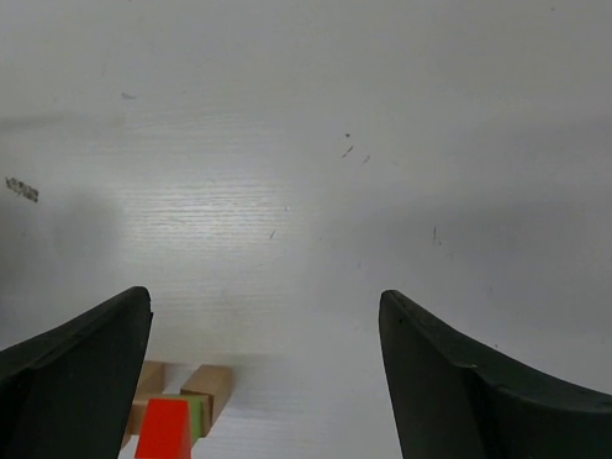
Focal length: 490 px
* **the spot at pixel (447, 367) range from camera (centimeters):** 9
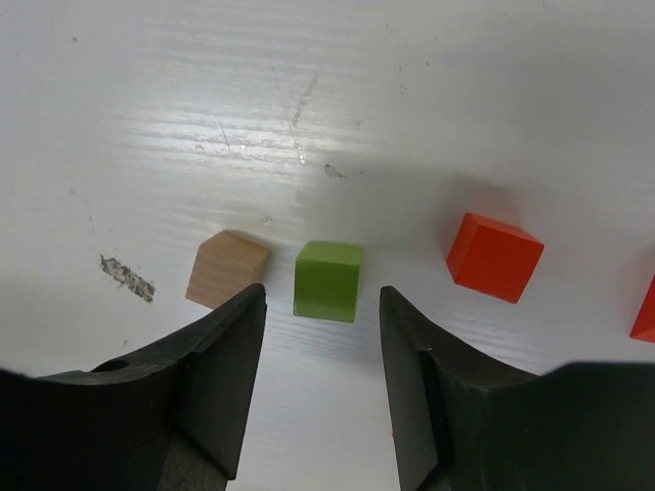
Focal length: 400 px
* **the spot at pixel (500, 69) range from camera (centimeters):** 15
